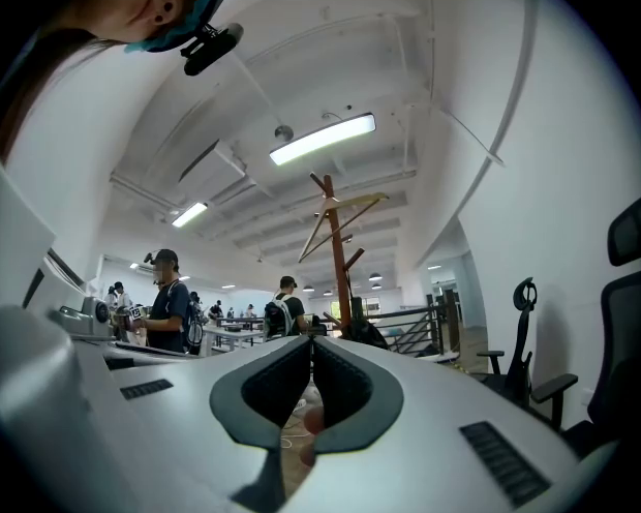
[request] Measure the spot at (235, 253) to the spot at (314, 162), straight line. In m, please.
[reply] 3.69
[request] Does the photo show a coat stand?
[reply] Yes
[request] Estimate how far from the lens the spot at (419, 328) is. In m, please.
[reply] 3.00
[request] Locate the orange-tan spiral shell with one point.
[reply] Not in frame
